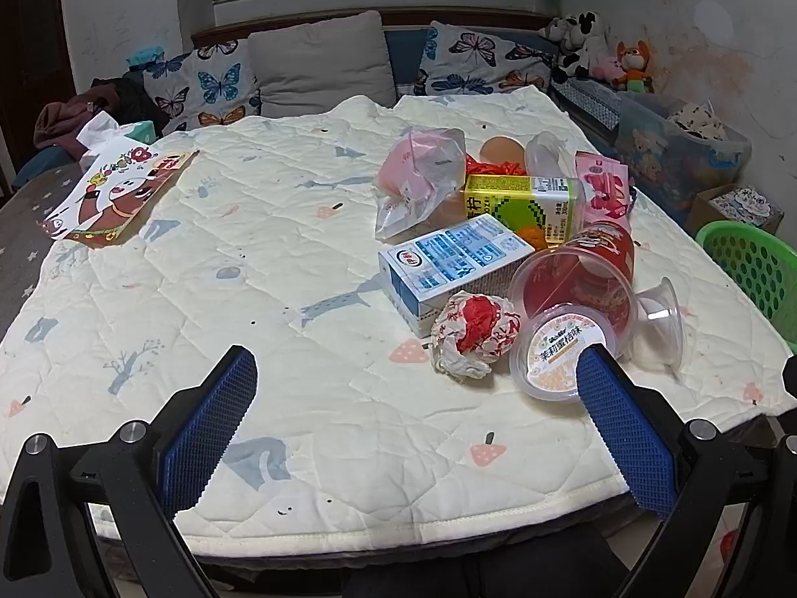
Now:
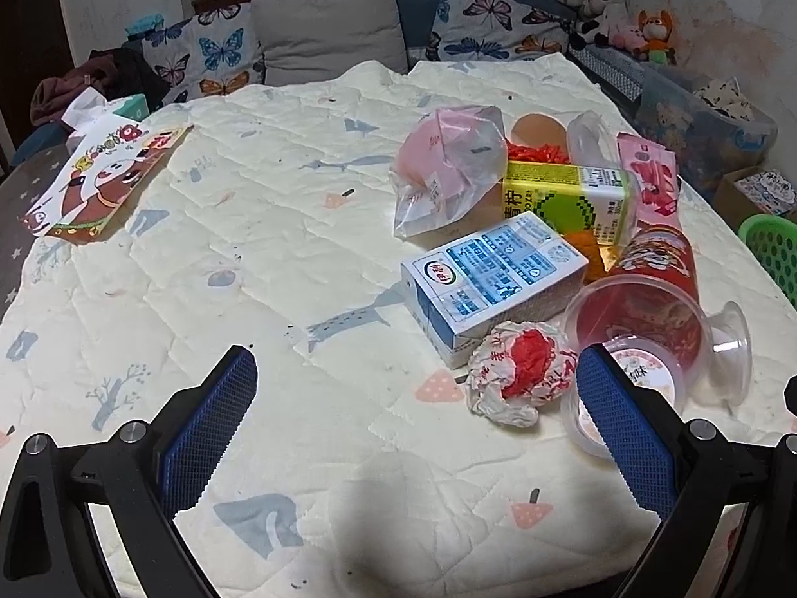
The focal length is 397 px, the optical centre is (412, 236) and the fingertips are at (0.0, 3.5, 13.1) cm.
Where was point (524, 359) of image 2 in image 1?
[473, 316]
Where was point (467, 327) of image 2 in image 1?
[429, 297]
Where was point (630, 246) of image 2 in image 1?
[572, 237]
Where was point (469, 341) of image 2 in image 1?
[432, 310]
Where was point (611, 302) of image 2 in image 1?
[560, 286]
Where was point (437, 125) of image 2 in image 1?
[409, 144]
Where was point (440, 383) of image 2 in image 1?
[409, 348]
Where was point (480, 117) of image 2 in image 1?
[444, 137]
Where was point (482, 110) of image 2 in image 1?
[446, 131]
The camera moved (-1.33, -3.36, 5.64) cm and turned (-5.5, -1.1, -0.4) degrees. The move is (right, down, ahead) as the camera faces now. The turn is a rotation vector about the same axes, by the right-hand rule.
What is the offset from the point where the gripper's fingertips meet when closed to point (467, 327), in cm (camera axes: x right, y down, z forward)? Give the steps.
In image 1: (429, 297)
Lens distortion: small
With the camera's turn undone = (429, 297) rotated by (5.5, 1.1, 0.4) degrees = (436, 259)
Parallax in y = 259 - 327 = -68 px
Pixels from centre = 259 - 236 = 23 px
Depth = (focal length × move down - pixels from centre × move ahead) / parallax = (397 × (-3.36) - 23 × 5.64) / (-68) = (-1333.92 - 129.72) / (-68) = -1463.64 / (-68) = 21.5 cm
Right of the camera ≈ 3.1 cm
Down from the camera ≈ 5.1 cm
Offset = (right, down, depth) - fingertips = (3.1, 5.1, 21.5) - (0.0, 3.5, 13.1) = (3.1, 1.6, 8.4) cm
Is that point where the fingertips would close? no
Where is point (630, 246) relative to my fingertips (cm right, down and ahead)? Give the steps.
In image 1: (572, 237)
Lens distortion: too large to triangulate
Depth ≈ 23.6 cm
Right of the camera ≈ 14.5 cm
Down from the camera ≈ 0.7 cm
Offset = (right, down, depth) - fingertips = (14.5, 0.7, 23.6) - (0.0, 3.5, 13.1) = (14.5, -2.8, 10.5) cm
Is that point where the fingertips would close? no
